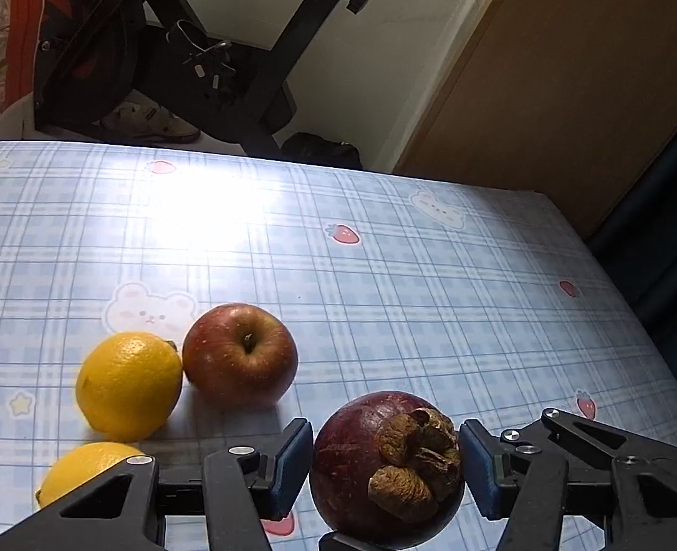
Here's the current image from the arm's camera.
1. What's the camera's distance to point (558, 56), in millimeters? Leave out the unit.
494
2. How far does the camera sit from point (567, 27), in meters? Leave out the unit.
0.466
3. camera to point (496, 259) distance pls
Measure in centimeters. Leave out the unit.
45.7
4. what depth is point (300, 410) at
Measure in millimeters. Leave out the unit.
279
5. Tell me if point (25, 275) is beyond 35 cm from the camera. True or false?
false
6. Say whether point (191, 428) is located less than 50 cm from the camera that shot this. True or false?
true
